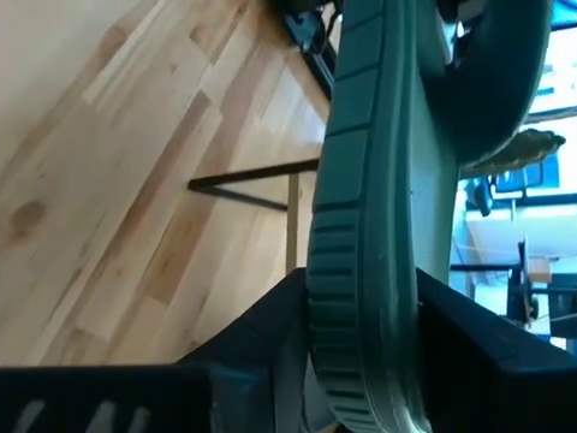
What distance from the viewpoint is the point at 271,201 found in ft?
1.841

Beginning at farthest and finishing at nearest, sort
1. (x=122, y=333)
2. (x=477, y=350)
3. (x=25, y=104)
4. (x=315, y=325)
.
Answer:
(x=122, y=333), (x=25, y=104), (x=315, y=325), (x=477, y=350)

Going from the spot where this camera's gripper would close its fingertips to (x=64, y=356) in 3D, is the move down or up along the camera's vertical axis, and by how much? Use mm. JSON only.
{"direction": "down", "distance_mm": 94}

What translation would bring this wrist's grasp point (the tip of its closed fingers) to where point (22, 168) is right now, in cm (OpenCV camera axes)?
(-22.1, -5.5, 20.3)

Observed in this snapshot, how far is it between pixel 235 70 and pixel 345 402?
49.1 cm

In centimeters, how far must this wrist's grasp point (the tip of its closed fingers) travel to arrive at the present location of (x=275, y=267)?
46.0

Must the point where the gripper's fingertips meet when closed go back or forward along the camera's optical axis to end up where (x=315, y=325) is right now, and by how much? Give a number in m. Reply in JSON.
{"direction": "back", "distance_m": 0.020}

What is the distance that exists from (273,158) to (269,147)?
0.017 metres

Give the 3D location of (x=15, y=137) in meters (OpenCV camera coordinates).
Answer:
(-0.204, -0.059, 0.308)

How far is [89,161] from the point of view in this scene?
1.159ft

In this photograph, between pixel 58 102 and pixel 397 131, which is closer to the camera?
pixel 397 131

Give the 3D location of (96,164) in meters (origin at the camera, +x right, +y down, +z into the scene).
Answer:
(-0.168, -0.046, 0.358)

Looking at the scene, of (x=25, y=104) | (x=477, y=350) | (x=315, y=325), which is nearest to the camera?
(x=477, y=350)

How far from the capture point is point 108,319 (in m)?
0.358

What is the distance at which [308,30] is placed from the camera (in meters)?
0.620

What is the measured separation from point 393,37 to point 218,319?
1.364ft

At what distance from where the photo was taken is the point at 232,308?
19.08 inches

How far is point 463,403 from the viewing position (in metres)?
0.066

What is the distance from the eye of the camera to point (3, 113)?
303mm

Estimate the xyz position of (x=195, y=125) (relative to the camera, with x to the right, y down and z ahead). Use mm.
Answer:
(-105, -103, 453)

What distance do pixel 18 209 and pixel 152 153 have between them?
0.131 metres

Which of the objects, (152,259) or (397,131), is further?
(152,259)

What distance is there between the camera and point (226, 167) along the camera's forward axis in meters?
0.491

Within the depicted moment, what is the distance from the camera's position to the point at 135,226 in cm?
38.6

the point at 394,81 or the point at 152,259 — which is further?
the point at 152,259

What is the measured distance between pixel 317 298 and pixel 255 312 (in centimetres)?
1.8

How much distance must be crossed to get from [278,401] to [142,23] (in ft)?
1.422
